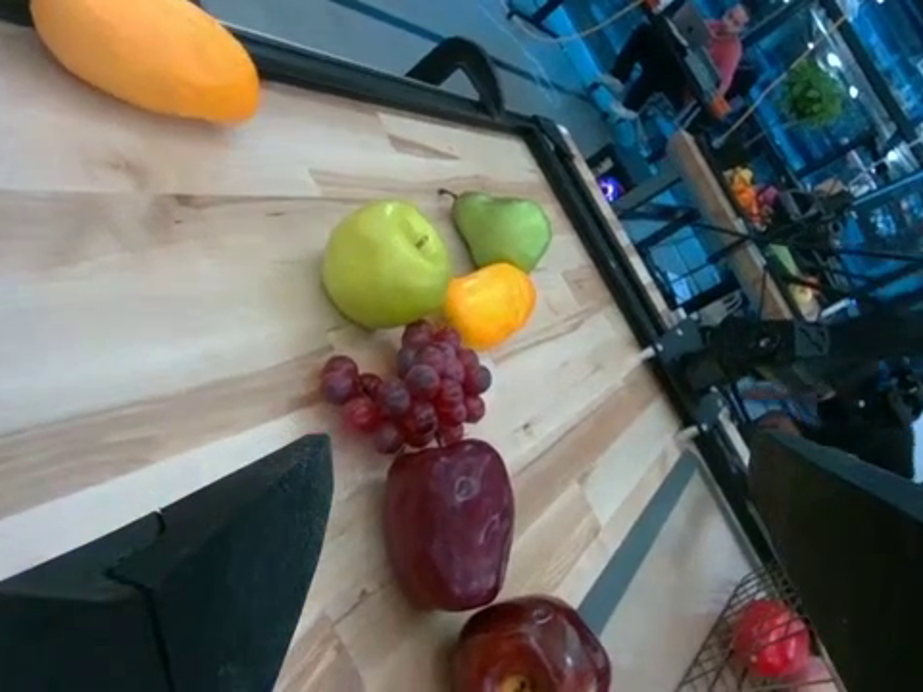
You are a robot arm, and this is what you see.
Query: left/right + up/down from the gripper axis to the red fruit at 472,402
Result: 2 cm left; 10 cm down.
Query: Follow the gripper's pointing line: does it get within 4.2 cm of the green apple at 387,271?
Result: No.
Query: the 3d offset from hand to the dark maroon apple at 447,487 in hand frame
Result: 3 cm left; 11 cm down; 17 cm forward.
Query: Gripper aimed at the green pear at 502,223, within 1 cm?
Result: No.
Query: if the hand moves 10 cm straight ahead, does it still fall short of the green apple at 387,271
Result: Yes.
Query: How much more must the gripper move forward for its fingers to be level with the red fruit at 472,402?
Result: Approximately 24 cm.
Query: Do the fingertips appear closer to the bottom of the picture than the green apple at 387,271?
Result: Yes.
